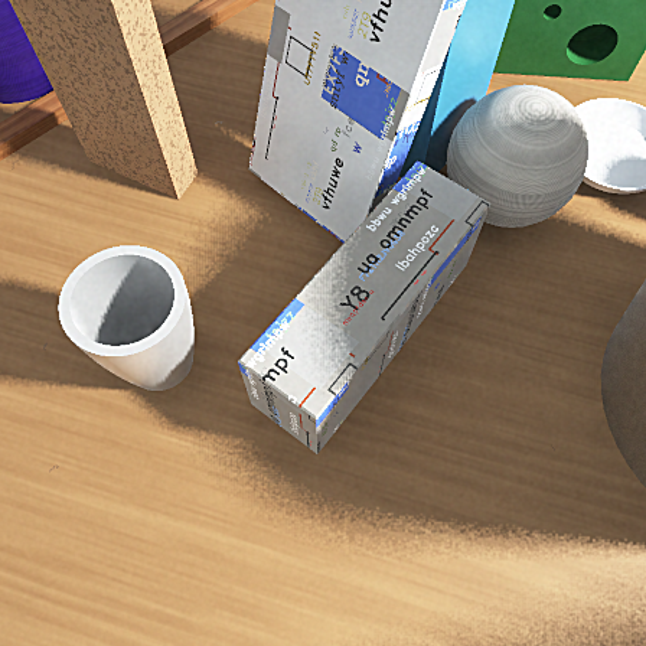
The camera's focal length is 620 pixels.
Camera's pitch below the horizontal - 64 degrees
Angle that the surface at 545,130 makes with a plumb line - 68 degrees
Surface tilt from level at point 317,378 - 0 degrees
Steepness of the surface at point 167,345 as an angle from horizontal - 87 degrees
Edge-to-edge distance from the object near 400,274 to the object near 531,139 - 1.2 centimetres
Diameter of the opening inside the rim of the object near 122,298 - 3.8 centimetres
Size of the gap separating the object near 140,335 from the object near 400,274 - 2.4 centimetres
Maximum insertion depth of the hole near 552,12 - 0.6 centimetres
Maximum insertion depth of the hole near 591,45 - 1.9 centimetres
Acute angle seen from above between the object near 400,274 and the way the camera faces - 38 degrees
